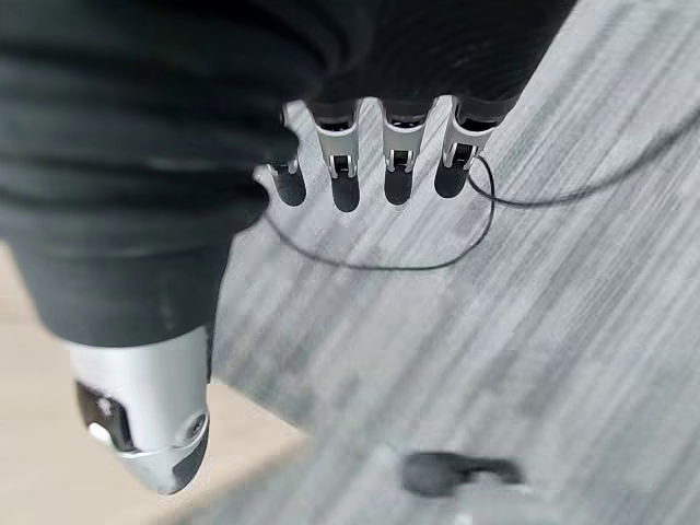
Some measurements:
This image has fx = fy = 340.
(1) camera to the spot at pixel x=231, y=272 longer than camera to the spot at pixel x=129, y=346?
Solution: yep
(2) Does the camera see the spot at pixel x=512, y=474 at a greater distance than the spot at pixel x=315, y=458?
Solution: nope
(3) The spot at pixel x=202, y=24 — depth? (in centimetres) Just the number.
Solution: 4.1
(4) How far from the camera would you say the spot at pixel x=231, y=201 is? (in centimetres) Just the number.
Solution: 6.1
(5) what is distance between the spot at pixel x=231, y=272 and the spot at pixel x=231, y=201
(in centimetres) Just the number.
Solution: 69.1
